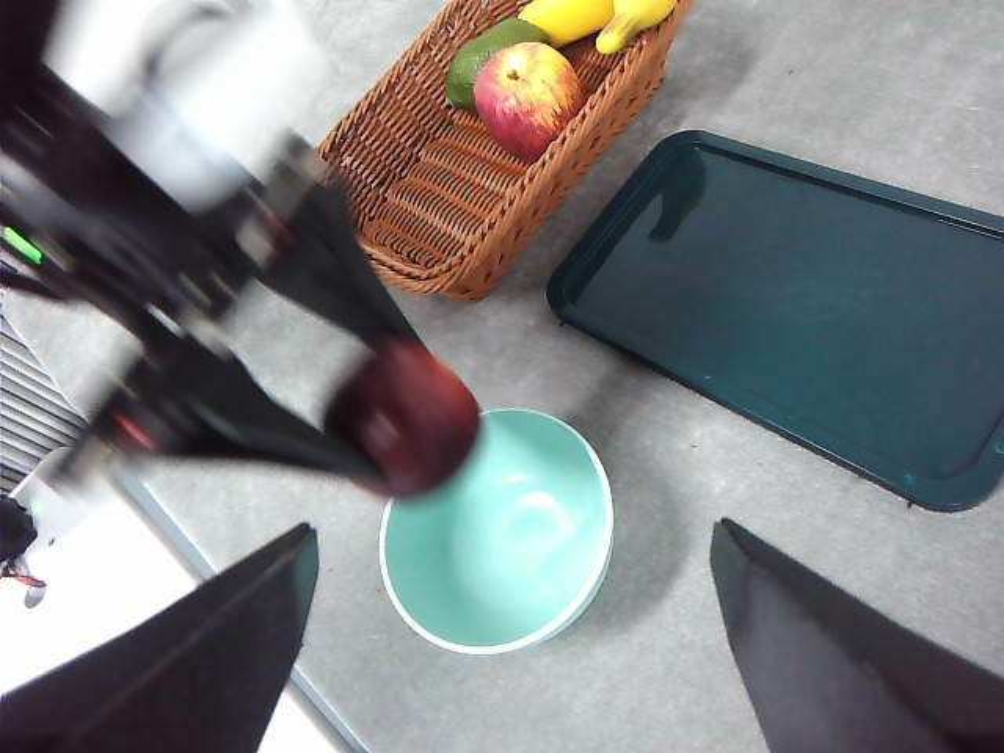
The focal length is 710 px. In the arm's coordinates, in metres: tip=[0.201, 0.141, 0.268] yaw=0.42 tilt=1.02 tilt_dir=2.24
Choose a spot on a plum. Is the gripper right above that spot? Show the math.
Plum: at (411, 418)
Going straight down, the gripper lands at: (719, 738)
Gap right in the picture: about -0.062 m
Gap up in the picture: about 0.073 m
Picture right, in the arm's axes = (cos(yaw), sin(yaw)) = (cos(0.42), sin(0.42)) = (0.913, 0.408)
Picture up, in the arm's axes = (-sin(yaw), cos(yaw)) = (-0.408, 0.913)
Move = gap right * picture right + gap up * picture up = -0.062 * (0.913, 0.408) + 0.073 * (-0.408, 0.913) = (-0.086, 0.041) m
Goal = tip + move = (0.201, 0.141) + (-0.086, 0.041) = (0.115, 0.182) m
Length of the move = sqrt((-0.086)^2 + 0.041^2) = 0.095 m
Lined up (within 0.02 m)? 0.095 >= 0.02, so no
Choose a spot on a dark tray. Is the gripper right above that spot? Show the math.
Dark tray: at (799, 305)
Going straight down, the gripper lands at: (719, 738)
Gap right in the picture: about 0.078 m
Gap up in the picture: about 0.212 m
Picture right, in the arm's axes = (cos(yaw), sin(yaw)) = (cos(0.42), sin(0.42)) = (0.913, 0.408)
Picture up, in the arm's axes = (-sin(yaw), cos(yaw)) = (-0.408, 0.913)
Move = gap right * picture right + gap up * picture up = 0.078 * (0.913, 0.408) + 0.212 * (-0.408, 0.913) = (-0.015, 0.225) m
Goal = tip + move = (0.201, 0.141) + (-0.015, 0.225) = (0.186, 0.366) m
Length of the move = sqrt((-0.015)^2 + 0.225^2) = 0.225 m
Lined up (within 0.02 m)? 0.225 >= 0.02, so no
